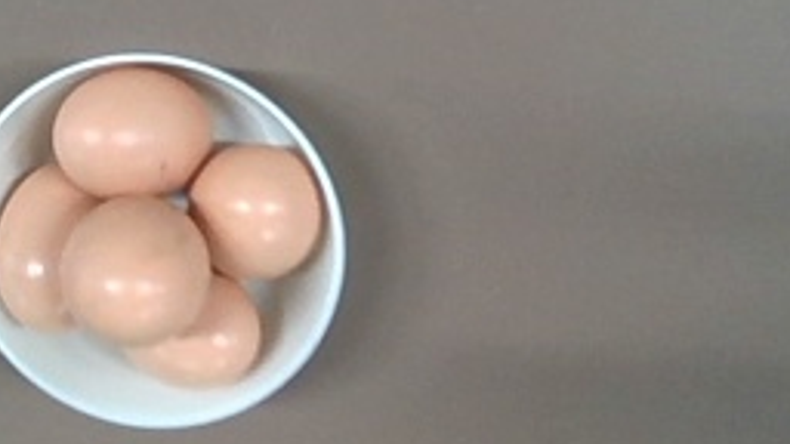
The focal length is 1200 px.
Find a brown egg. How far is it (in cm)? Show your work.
Position in the image: (131, 134)
Opposite edges: (54, 131), (211, 131)
Apparent size = 211 − 54 = 157 px
Physical size ≈ 4.6 cm
Distance from the camera = focal length × physical size ÷ apparent size = 1200 × 4.6 ÷ 157 = 35.2 cm
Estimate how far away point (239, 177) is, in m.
0.358
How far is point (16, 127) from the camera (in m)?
0.367
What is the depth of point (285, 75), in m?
0.392
